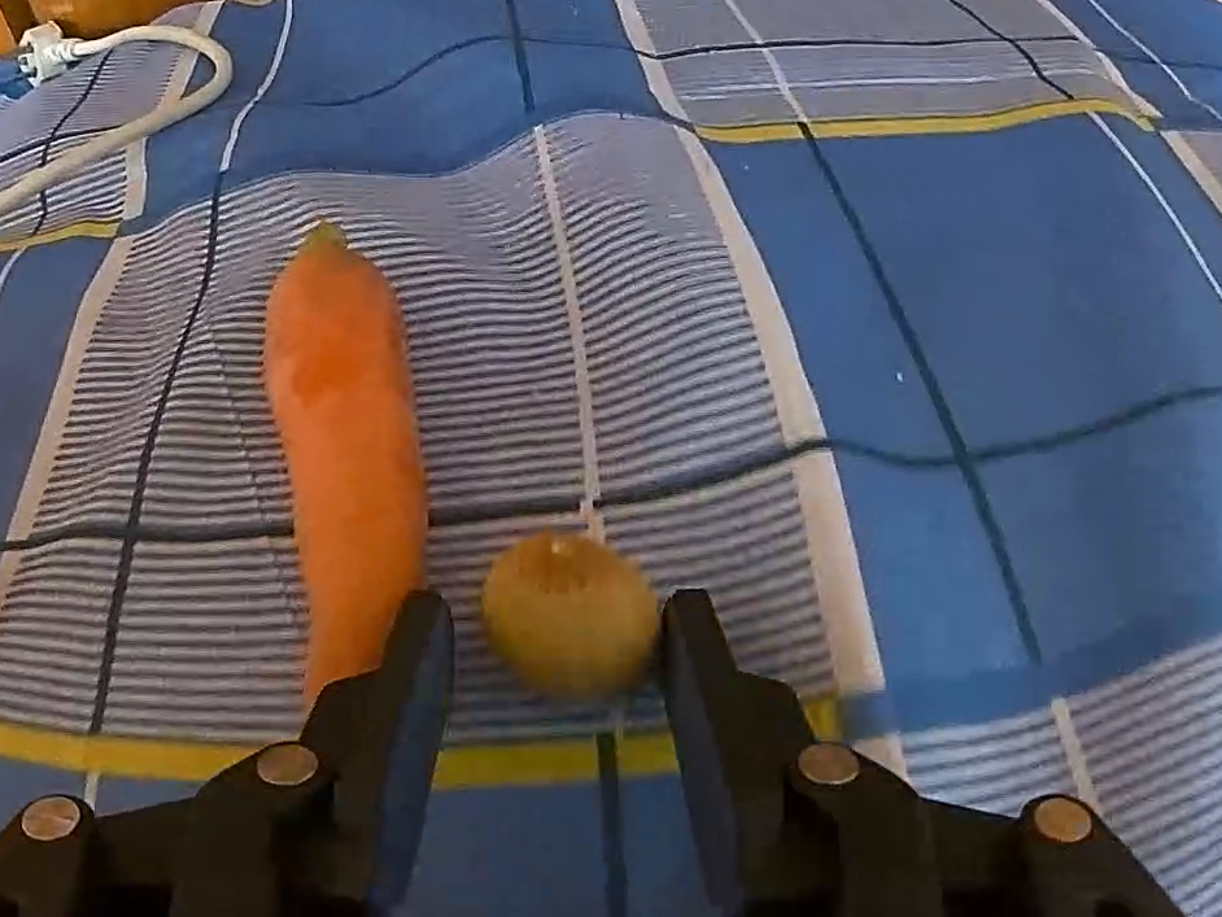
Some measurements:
(1) If the yellow-green fruit at (568, 608) and the carrot traded places in a tray, with the yellow-green fruit at (568, 608) moving to where the carrot is, which way in the image would the yellow-green fruit at (568, 608) move, right or left?
Solution: left
(2) After a horizontal flip of the picture, which one should I tell a viewer is the leftmost, the yellow-green fruit at (568, 608) or the carrot?
Solution: the yellow-green fruit
(3) Taking image rows numbered from the bottom, is the row of the carrot minus the row of the yellow-green fruit at (568, 608) positive or negative?
Solution: positive
